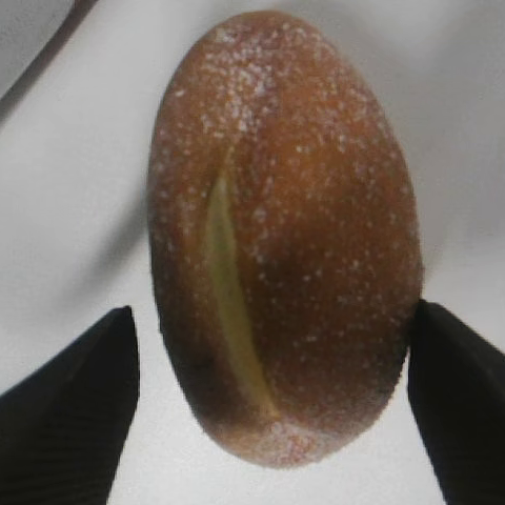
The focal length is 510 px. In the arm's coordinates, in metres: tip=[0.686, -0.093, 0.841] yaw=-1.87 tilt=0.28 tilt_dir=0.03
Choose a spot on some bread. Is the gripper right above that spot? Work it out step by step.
Bread: pixel (285, 237)
Where the gripper would land: (272, 341)
Error right in the picture: about 0.003 m
Error up in the picture: about 0.027 m
Picture right, in the arm's axes = (cos(yaw), sin(yaw)) = (cos(-1.87), sin(-1.87)) = (-0.295, -0.956)
Picture up, in the arm's axes = (-sin(yaw), cos(yaw)) = (0.956, -0.295)
Move = error right * picture right + error up * picture up = 0.003 * (-0.295, -0.956) + 0.027 * (0.956, -0.295) = (0.025, -0.011) m
New position = tip + move = (0.686, -0.093) + (0.025, -0.011) = (0.711, -0.104) m
Distance to move = sqrt(0.025^2 + (-0.011)^2) = 0.027 m
Lined up (within 0.02 m)? 0.027 >= 0.02, so no
